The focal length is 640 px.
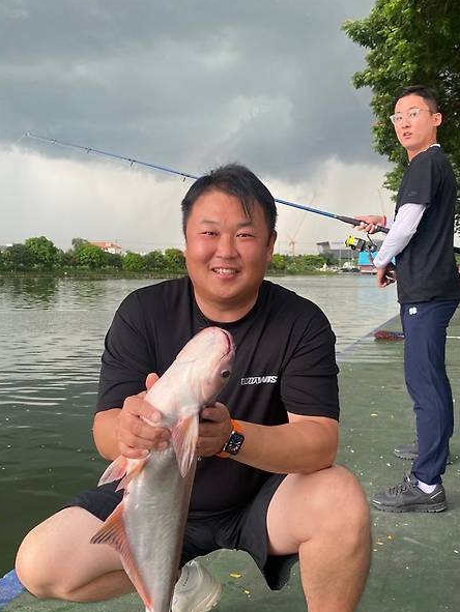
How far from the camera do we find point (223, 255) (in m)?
2.04

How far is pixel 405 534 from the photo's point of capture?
326 cm

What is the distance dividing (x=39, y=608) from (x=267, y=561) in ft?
3.44

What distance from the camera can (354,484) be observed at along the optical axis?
2.01 metres

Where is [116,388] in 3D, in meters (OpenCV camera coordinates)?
(-0.38, 0.28, 2.15)

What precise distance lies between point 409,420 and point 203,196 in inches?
171

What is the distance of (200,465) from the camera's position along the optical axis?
2184 mm

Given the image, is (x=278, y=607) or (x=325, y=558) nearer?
(x=325, y=558)

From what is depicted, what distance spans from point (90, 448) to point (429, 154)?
4.54m

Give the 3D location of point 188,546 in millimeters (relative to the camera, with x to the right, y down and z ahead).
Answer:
(-149, 853, 2237)

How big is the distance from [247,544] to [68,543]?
0.59 metres

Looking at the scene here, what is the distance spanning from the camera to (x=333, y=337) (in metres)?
2.20

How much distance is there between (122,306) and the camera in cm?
232

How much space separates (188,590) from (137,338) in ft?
3.26

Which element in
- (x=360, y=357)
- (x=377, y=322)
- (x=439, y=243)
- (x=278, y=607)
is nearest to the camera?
(x=278, y=607)

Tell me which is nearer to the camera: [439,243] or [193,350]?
[193,350]

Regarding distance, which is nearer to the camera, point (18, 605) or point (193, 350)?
point (193, 350)

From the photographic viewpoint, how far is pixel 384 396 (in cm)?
701

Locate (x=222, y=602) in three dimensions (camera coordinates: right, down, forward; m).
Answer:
(-0.03, 1.25, 2.63)

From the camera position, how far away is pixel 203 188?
212 cm

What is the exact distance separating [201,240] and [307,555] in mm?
1051

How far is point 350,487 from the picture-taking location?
1980 millimetres

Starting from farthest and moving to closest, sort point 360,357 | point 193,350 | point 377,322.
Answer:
point 377,322 > point 360,357 > point 193,350
